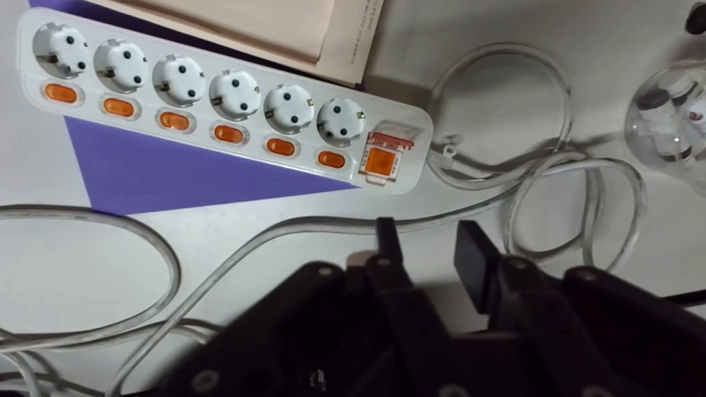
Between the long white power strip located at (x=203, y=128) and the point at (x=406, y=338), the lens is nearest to the point at (x=406, y=338).
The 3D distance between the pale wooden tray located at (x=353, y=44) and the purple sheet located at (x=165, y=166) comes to twenty centimetres.
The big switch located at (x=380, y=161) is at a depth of thirty-three centimetres.
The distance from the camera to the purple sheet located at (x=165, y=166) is thirty-six centimetres.
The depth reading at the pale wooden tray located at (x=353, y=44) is thirty-one centimetres.
